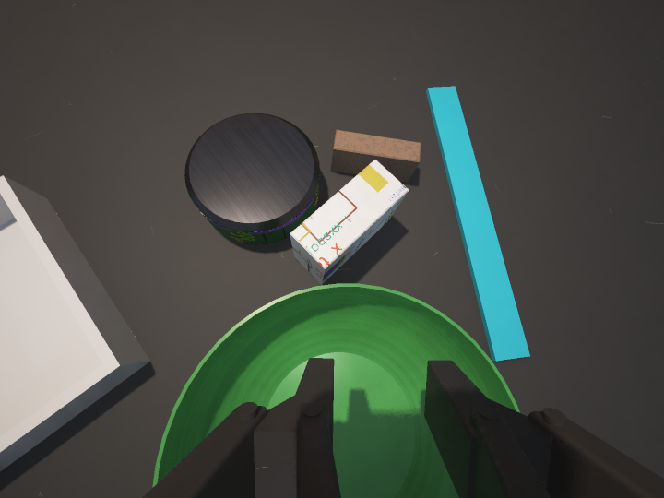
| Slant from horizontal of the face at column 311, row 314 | 56° |
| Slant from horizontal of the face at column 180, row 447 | 80° |
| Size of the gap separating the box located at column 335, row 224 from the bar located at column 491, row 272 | 0.053 m |
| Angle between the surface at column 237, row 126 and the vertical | 90° |
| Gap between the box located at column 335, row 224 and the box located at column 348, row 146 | 0.017 m |
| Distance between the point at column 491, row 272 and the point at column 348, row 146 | 0.133 m |
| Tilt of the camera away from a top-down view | 16° |
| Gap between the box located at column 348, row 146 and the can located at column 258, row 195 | 0.012 m |
